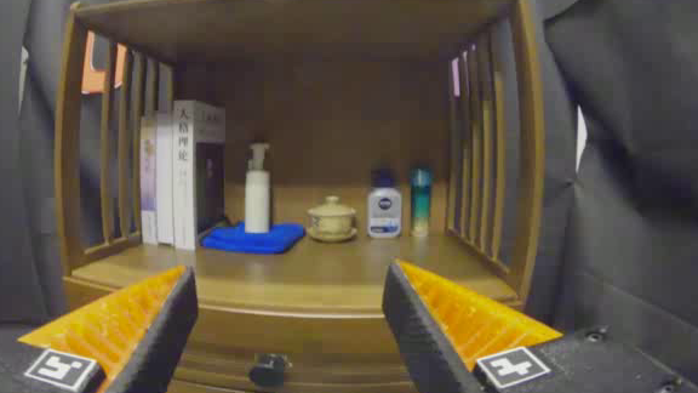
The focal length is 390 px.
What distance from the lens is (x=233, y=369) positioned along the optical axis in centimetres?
41.2

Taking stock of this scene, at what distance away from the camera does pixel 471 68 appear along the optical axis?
1.839 ft

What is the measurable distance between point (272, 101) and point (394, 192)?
0.304 meters

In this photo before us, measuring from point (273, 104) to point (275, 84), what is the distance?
4.7cm

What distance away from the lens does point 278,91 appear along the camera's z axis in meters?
0.713

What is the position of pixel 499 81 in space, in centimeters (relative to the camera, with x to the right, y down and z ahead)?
(20.8, -16.4, 47.6)

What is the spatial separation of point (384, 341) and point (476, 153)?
33.4 cm

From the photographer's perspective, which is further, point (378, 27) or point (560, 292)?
point (560, 292)

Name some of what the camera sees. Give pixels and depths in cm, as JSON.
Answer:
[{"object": "blue cloth", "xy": [252, 238], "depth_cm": 61.7}, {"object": "lotion bottle", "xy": [384, 211], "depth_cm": 71.1}, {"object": "white pump bottle", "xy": [258, 189], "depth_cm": 69.5}, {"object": "dark round knob", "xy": [269, 370], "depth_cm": 38.5}, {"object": "lidded cup", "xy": [332, 218], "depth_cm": 67.5}]

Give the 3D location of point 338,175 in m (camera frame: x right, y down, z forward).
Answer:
(-0.019, -0.046, 0.741)

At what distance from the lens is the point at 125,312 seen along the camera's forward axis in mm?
109

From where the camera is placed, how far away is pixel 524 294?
403mm

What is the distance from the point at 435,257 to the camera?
0.589 metres

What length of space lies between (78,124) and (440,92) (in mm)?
627

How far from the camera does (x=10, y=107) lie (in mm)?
890

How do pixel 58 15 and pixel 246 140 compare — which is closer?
pixel 246 140

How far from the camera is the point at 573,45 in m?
0.869

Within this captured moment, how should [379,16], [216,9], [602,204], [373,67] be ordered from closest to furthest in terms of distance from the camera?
[216,9] → [379,16] → [373,67] → [602,204]
